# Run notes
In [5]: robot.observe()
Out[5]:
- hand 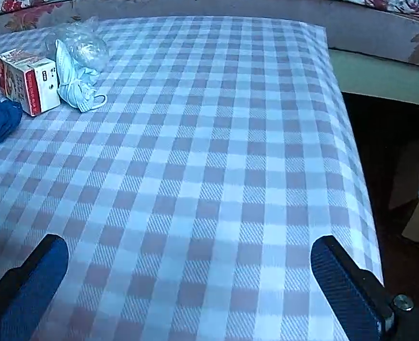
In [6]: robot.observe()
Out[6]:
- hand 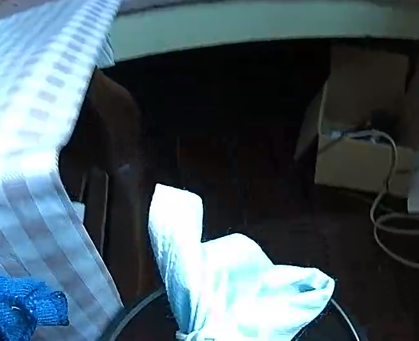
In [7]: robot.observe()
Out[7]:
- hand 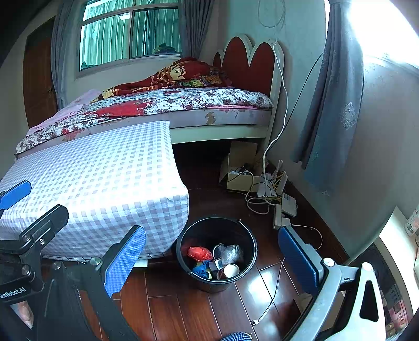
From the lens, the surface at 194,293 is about 52 cm away.
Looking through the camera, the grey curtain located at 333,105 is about 43 cm away.
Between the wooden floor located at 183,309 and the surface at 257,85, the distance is 141 cm.
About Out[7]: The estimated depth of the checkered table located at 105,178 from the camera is 36 cm.
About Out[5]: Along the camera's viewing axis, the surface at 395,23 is 42 cm out.
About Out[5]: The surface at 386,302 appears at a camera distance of 7 cm.
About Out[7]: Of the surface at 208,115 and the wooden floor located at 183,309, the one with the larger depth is the surface at 208,115.
